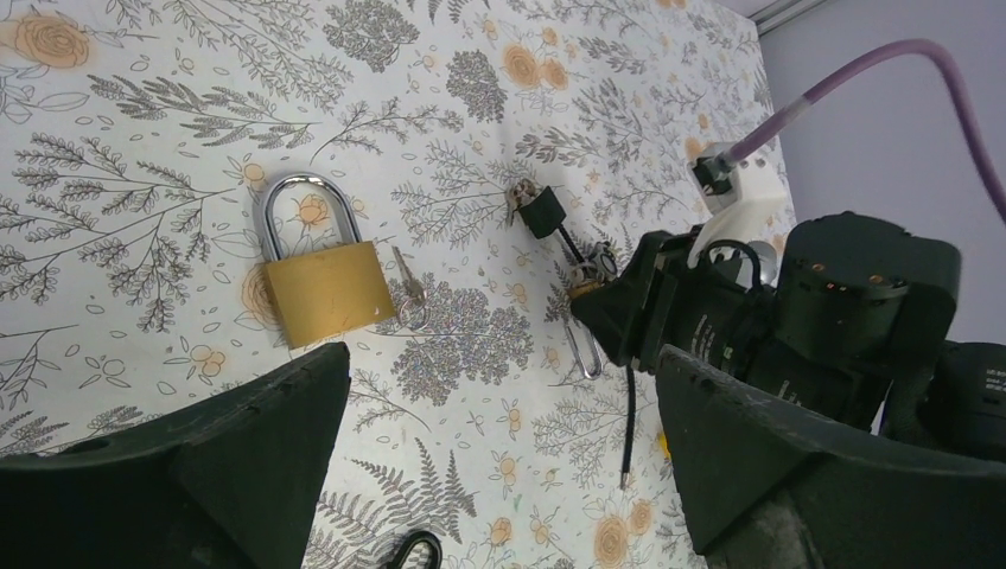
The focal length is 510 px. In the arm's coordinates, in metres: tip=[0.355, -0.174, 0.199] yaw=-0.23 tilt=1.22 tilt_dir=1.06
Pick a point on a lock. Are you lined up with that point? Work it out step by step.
Lock: pixel (330, 295)
Going straight down, the gripper lands at: (304, 384)
Gap right in the picture: about 0.005 m
Gap up in the picture: about 0.050 m
Picture right, in the arm's axes = (cos(yaw), sin(yaw)) = (cos(-0.23), sin(-0.23)) = (0.974, -0.228)
Picture up, in the arm's axes = (-sin(yaw), cos(yaw)) = (0.228, 0.974)
Move = gap right * picture right + gap up * picture up = 0.005 * (0.974, -0.228) + 0.050 * (0.228, 0.974) = (0.016, 0.048) m
New position = tip + move = (0.355, -0.174) + (0.016, 0.048) = (0.371, -0.126) m
Length of the move = sqrt(0.016^2 + 0.048^2) = 0.051 m
Lined up (within 0.02 m)? 0.051 >= 0.02, so no
